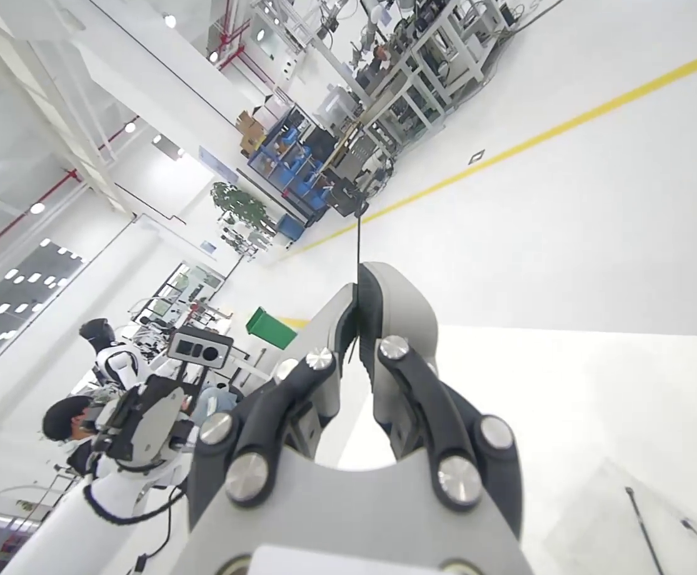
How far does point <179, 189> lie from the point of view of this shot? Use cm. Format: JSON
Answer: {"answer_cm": 691.7}
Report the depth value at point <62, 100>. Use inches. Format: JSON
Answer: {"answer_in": 183.3}
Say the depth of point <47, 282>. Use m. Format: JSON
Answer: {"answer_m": 6.046}
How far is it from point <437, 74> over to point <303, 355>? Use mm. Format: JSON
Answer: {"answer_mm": 4187}
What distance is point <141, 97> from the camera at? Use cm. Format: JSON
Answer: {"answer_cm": 411.4}
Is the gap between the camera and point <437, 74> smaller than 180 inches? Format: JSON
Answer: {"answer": true}
